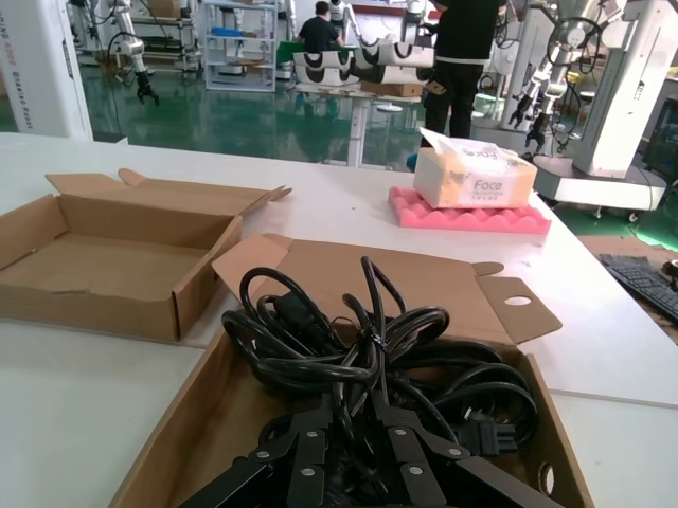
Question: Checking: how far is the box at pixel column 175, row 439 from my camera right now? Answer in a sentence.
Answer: Measured from the camera, the box at pixel column 175, row 439 is 24.9 centimetres away.

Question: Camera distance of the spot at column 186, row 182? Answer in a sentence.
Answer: From the viewpoint of this photo, the spot at column 186, row 182 is 70.4 centimetres away.

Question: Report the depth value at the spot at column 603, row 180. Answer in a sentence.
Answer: The spot at column 603, row 180 sits 209.4 centimetres from the camera.

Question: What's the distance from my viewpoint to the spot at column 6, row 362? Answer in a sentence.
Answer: Looking through the camera, the spot at column 6, row 362 is about 34.2 centimetres away.

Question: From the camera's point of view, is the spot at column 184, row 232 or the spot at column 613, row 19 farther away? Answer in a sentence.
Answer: For the spot at column 613, row 19 versus the spot at column 184, row 232, the deeper object is the spot at column 613, row 19.

